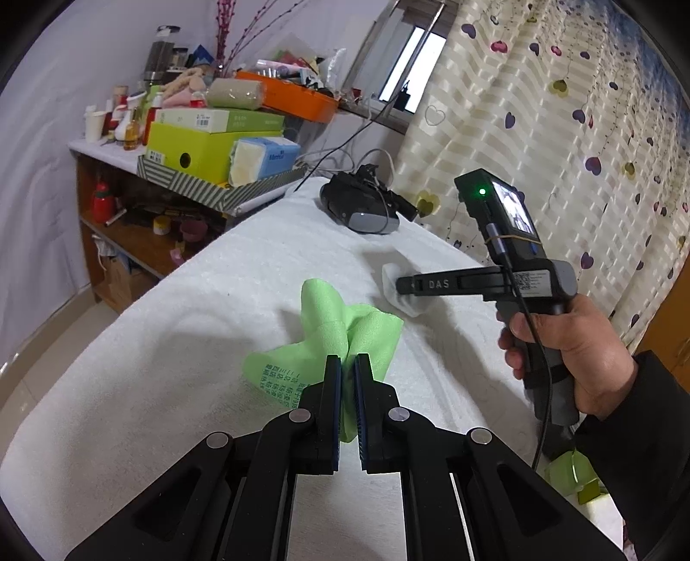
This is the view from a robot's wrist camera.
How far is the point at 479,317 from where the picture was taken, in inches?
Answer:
14.9 inches
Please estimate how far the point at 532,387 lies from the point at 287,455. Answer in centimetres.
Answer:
19.9 centimetres
